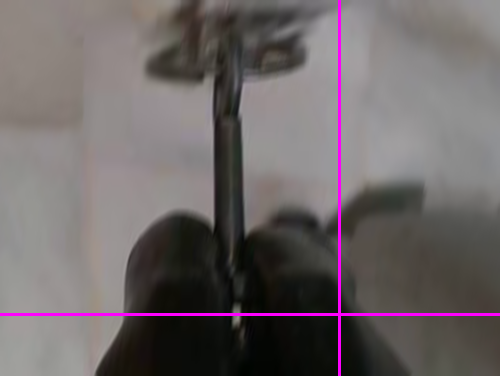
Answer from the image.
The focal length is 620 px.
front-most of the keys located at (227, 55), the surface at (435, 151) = keys located at (227, 55)
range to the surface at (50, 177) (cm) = 59.2
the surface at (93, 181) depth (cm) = 59.6
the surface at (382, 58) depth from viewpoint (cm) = 62.1
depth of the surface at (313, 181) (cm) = 61.8
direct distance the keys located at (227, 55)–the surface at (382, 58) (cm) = 53.0
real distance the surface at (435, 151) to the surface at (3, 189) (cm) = 43.0
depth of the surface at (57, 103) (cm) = 59.0
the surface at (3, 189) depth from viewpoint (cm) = 58.9
